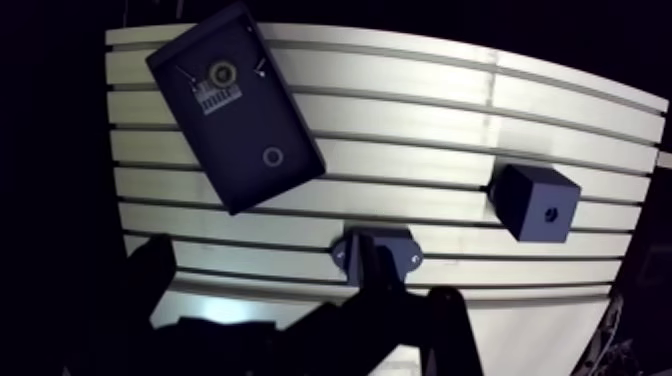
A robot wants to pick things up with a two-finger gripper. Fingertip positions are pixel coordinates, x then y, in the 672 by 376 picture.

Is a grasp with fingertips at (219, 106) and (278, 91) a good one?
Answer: No

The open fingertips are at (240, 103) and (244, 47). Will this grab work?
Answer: No

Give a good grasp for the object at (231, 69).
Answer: [[220, 51], [228, 98]]

